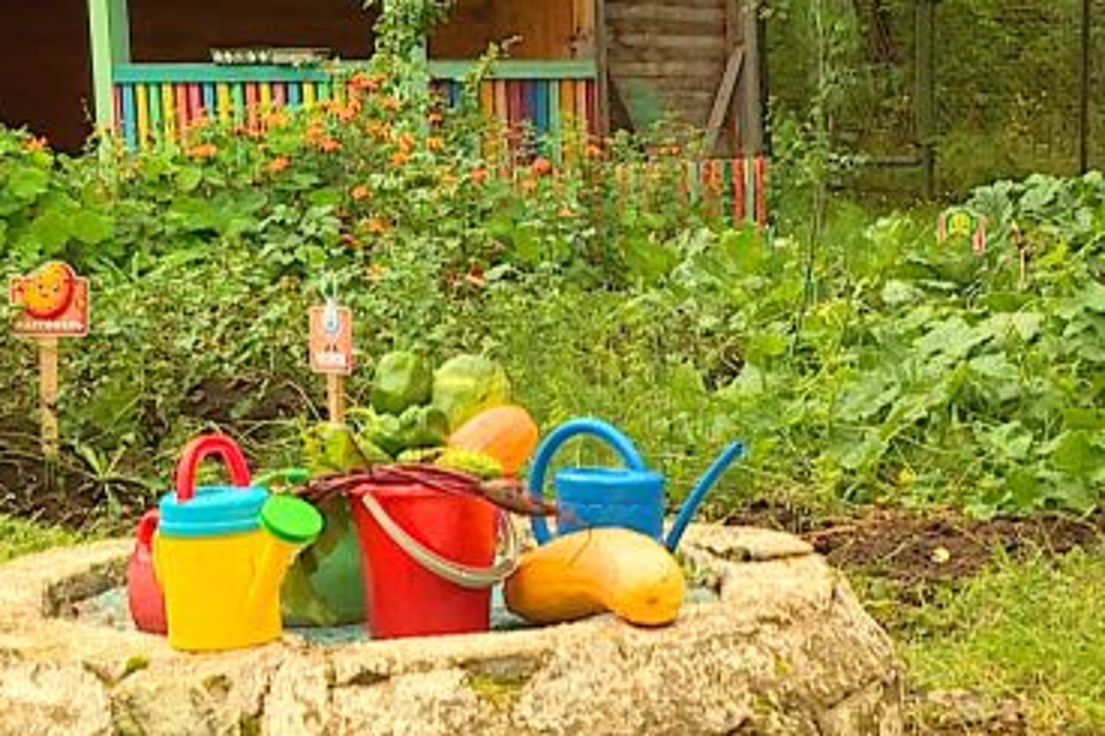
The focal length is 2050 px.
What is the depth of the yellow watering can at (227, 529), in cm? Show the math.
Endpoints: (220, 432), (220, 651)
Actual size ≈ 31.1 cm
Apparent size = 651 − 432 = 219 px
Distance from the camera = focal length × actual size ÷ apparent size = 2050 × 31.1 ÷ 219 = 291.1 cm
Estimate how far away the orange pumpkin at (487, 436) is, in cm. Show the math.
Endpoints: (454, 429), (527, 464)
Actual size ≈ 13.1 cm
Apparent size = √((527 − 454)² + (464 − 429)²) = 81 px
Distance from the camera = focal length × actual size ÷ apparent size = 2050 × 13.1 ÷ 81 = 331.5 cm
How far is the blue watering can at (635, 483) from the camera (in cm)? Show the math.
Endpoints: (538, 444), (743, 456)
Actual size ≈ 31.4 cm
Apparent size = √((743 − 538)² + (456 − 444)²) = 205 px
Distance from the camera = focal length × actual size ÷ apparent size = 2050 × 31.4 ÷ 205 = 314.0 cm
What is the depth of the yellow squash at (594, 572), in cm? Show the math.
Endpoints: (504, 580), (685, 583)
Actual size ≈ 26.7 cm
Apparent size = √((685 − 504)² + (583 − 580)²) = 181 px
Distance from the camera = focal length × actual size ÷ apparent size = 2050 × 26.7 ÷ 181 = 302.4 cm
